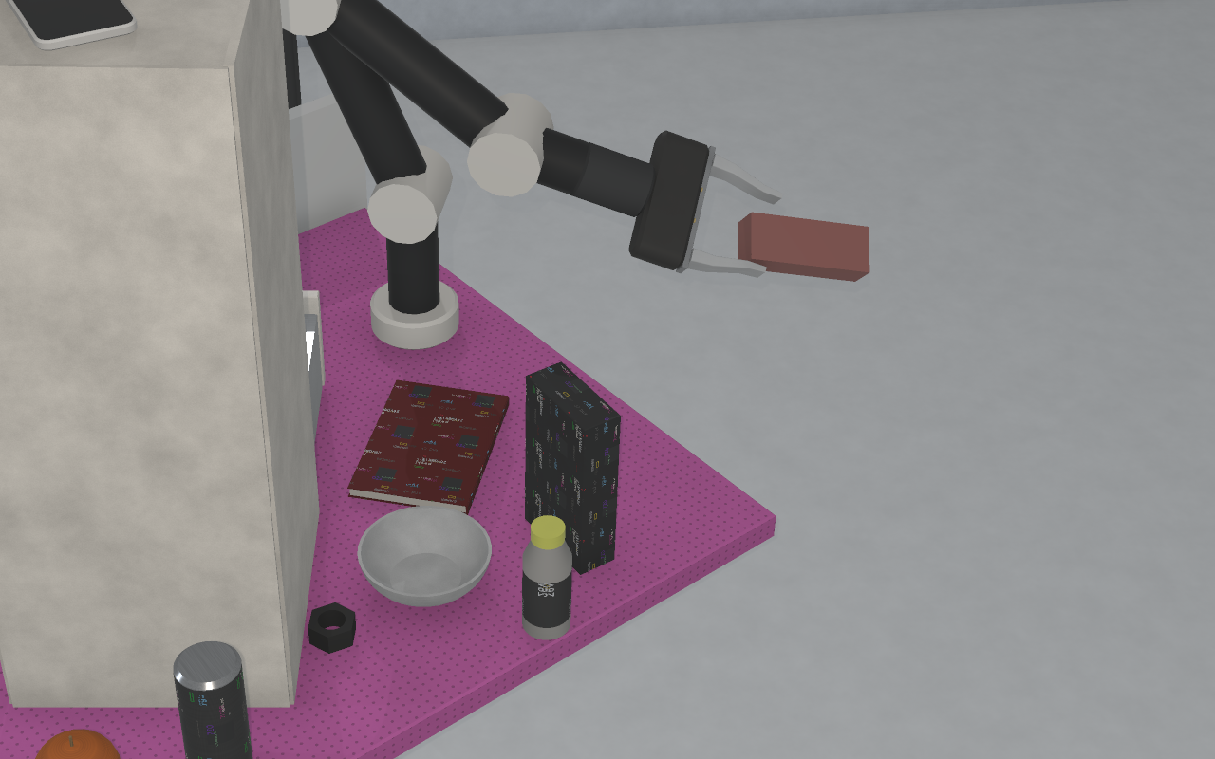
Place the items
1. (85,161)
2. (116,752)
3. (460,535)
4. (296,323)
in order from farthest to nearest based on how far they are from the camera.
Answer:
1. (460,535)
2. (296,323)
3. (116,752)
4. (85,161)

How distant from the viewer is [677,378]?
363.5cm

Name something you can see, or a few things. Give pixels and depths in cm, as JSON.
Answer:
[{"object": "nut", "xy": [334, 636], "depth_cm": 175.5}, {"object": "bottle", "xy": [547, 580], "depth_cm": 174.1}]

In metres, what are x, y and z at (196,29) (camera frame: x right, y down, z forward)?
(-0.282, -0.240, 1.376)

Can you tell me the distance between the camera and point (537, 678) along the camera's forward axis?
3036 mm

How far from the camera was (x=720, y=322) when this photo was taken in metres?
3.776

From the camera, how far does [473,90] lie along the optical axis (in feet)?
6.297

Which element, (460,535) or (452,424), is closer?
(460,535)

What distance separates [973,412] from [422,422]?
70.40 inches

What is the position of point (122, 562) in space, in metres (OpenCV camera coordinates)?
(-0.389, 0.147, 1.605)

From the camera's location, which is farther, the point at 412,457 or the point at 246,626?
the point at 412,457

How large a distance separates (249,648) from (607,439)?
14.12 inches

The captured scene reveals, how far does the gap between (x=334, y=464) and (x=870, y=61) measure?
2888 mm

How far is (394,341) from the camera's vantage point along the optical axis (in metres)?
2.111

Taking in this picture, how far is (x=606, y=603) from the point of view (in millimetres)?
1825

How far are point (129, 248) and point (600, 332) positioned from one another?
2341 mm

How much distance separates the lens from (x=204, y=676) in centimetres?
155.6

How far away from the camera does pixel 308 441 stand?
180.7 centimetres
